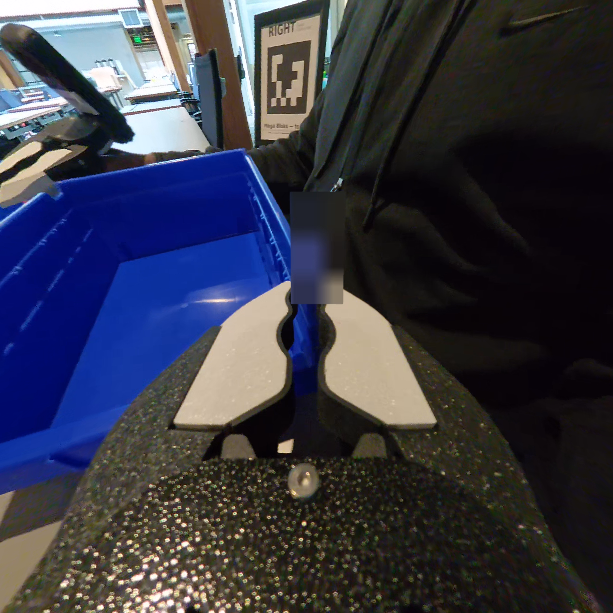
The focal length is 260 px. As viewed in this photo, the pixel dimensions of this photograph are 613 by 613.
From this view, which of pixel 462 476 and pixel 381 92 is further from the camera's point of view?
pixel 381 92

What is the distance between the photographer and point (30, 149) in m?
0.301

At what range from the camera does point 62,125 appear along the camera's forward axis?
1.040ft

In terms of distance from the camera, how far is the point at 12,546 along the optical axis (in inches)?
5.55

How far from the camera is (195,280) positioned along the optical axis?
0.990ft

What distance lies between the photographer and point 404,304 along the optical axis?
0.230 m

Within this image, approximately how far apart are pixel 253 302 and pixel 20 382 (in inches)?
7.67

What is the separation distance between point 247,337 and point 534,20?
0.211 metres

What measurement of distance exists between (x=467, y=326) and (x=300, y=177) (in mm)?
345

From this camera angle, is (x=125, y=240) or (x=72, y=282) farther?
(x=125, y=240)

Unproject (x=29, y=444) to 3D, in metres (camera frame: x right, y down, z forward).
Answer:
(-0.133, 0.066, 0.123)

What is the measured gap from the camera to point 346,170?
251 mm

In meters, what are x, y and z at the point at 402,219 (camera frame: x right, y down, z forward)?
(0.079, -0.071, 0.210)

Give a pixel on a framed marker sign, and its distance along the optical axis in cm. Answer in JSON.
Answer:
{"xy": [288, 76], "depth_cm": 70.9}

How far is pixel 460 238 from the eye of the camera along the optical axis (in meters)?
0.186

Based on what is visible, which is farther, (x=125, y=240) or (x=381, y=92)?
(x=125, y=240)

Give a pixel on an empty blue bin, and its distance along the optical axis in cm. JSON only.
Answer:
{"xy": [132, 315], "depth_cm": 26.7}

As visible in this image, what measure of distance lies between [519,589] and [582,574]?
210 millimetres

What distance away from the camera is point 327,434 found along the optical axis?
16.9 cm
